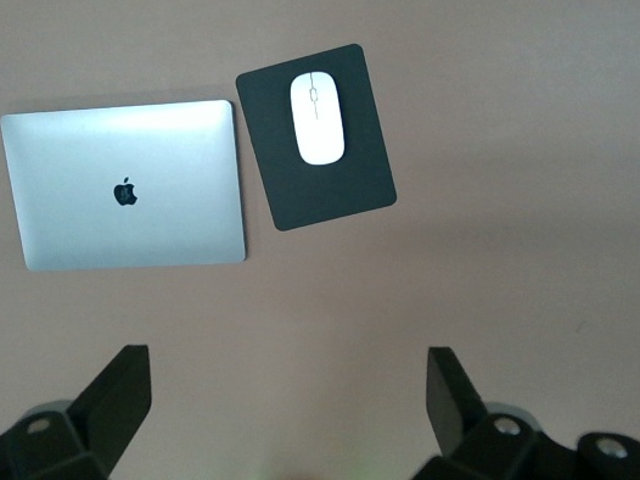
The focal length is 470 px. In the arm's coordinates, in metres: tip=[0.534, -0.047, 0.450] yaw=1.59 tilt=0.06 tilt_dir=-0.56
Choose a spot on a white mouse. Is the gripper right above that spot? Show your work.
White mouse: pixel (312, 90)
Spot straight below the gripper: (322, 191)
Error right in the picture ≈ -0.010 m
Error up in the picture ≈ 0.126 m
Picture right, in the arm's axes = (cos(yaw), sin(yaw)) = (cos(1.59), sin(1.59)) = (-0.019, 1.000)
Picture up, in the arm's axes = (-sin(yaw), cos(yaw)) = (-1.000, -0.019)
Move = error right × picture right + error up × picture up = -0.010 × (-0.019, 1.000) + 0.126 × (-1.000, -0.019) = (-0.126, -0.012) m
Goal = tip + move = (0.534, -0.047) + (-0.126, -0.012) = (0.408, -0.059) m
Distance to move = √((-0.126)² + (-0.012)²) = 0.127 m
Lined up (within 0.02 m)? 0.127 ≥ 0.02, so no
